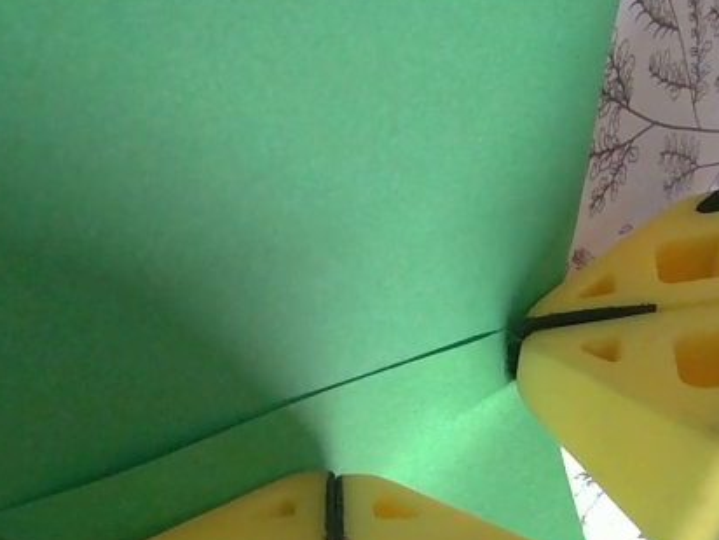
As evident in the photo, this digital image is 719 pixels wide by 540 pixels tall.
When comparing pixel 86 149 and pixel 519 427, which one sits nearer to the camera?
pixel 86 149

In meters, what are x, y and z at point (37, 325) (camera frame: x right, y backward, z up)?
(-0.030, -0.062, -0.005)

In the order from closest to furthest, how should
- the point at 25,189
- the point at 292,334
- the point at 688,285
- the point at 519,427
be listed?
the point at 25,189
the point at 292,334
the point at 688,285
the point at 519,427

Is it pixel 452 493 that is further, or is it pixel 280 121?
pixel 452 493

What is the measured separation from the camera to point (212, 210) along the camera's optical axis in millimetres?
71

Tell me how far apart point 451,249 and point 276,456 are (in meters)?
0.039

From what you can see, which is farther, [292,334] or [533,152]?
[533,152]

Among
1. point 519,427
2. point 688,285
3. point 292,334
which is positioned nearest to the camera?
point 292,334

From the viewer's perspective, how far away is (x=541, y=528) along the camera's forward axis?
0.140 m

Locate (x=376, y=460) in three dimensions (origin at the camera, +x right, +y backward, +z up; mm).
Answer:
(2, -101, -28)

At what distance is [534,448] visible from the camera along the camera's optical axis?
0.132 metres

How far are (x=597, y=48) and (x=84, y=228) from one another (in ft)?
0.293

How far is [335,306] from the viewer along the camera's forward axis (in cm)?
8.8

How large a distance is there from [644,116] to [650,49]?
0.040ft

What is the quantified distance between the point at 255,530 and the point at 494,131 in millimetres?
64

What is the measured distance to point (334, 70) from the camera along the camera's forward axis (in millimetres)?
78

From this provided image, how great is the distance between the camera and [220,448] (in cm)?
8.0

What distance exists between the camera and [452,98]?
93 millimetres

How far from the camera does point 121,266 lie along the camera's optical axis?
0.217ft

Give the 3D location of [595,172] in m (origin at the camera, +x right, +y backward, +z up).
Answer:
(0.042, -0.123, 0.017)

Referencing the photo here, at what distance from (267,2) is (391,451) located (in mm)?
66

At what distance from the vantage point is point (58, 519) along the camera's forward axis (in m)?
0.068
